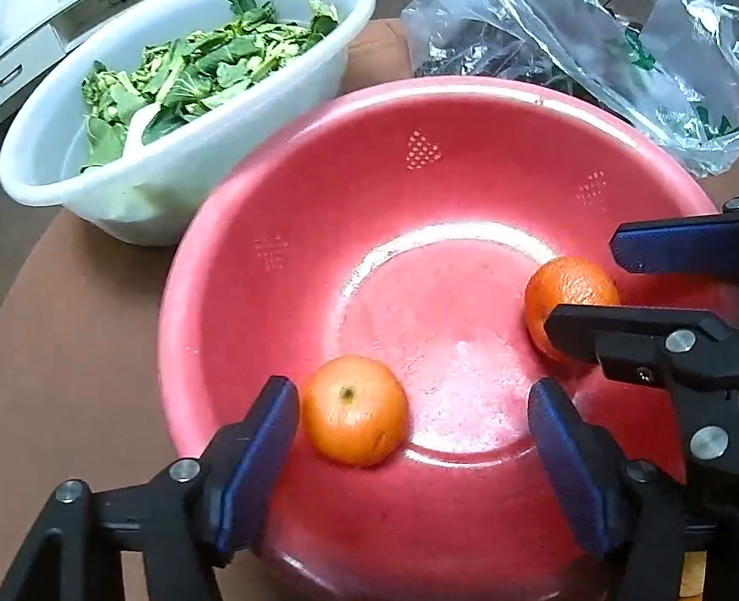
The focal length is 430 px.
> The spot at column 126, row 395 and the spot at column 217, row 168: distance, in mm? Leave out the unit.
115
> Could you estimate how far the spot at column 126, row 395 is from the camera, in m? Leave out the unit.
0.180
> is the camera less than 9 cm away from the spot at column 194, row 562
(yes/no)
Yes.
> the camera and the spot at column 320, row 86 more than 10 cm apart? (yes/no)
Yes.
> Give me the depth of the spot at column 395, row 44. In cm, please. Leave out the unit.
28.3
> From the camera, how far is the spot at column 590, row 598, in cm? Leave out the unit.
7.3
